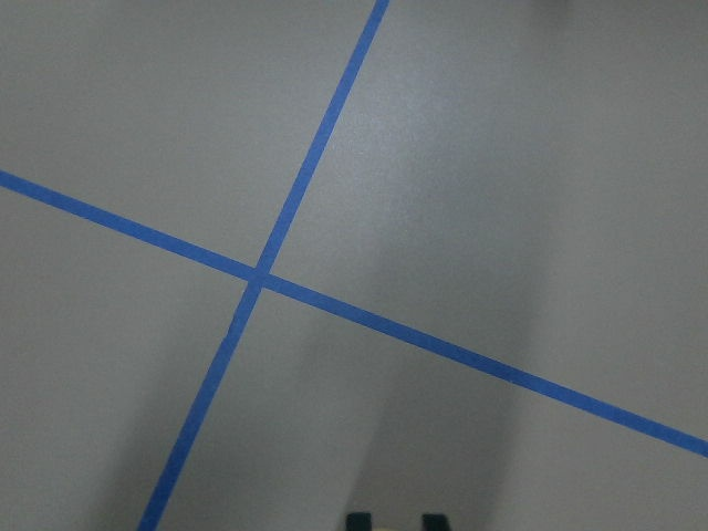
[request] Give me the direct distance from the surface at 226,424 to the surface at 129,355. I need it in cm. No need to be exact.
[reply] I'd say 7 centimetres.
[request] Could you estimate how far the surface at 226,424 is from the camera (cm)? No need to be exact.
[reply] Estimated at 31 centimetres.
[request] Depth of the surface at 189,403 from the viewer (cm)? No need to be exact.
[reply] About 32 centimetres.
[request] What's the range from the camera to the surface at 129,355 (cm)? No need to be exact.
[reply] That's 32 centimetres.
